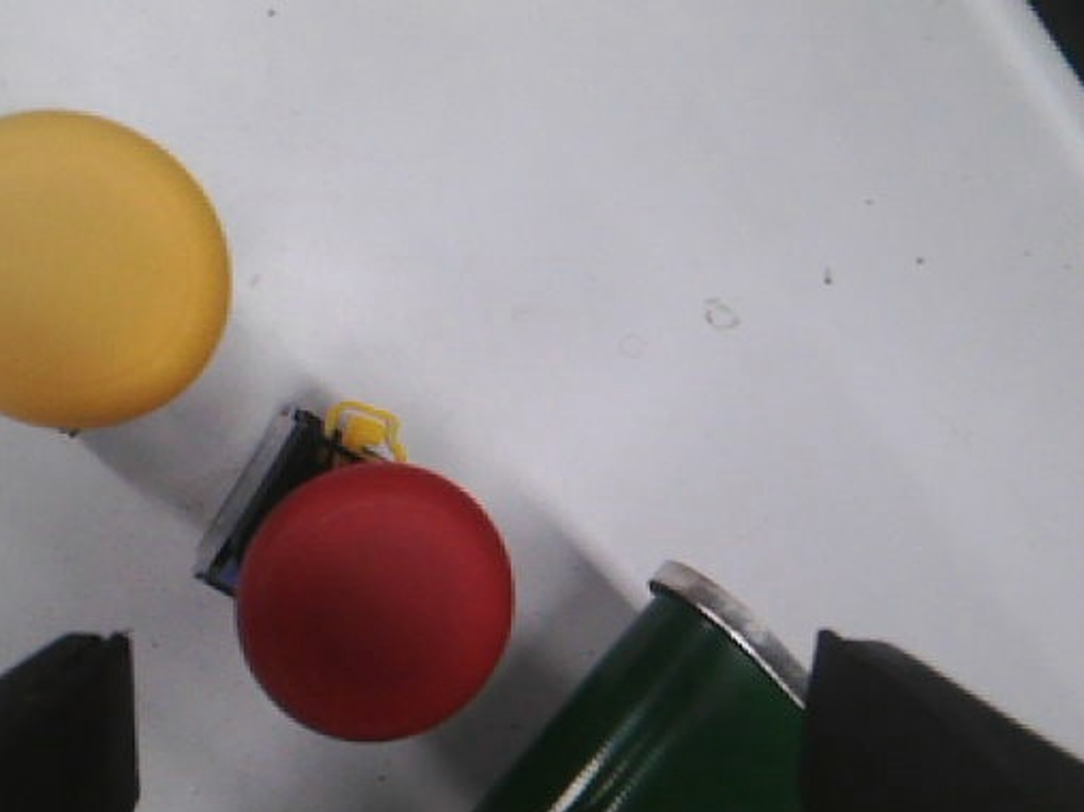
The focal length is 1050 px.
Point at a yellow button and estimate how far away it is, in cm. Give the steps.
Position in the image: (65, 257)
Opposite edges: (63, 112), (63, 426)
Size in the image = 426 − 112 = 314 px
Real size ≈ 3.8 cm
Distance from the camera = focal length × real size ÷ size in the image = 1050 × 3.8 ÷ 314 = 12.7 cm
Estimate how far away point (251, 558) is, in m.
0.14
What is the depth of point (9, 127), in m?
0.13
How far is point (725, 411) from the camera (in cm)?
24.6
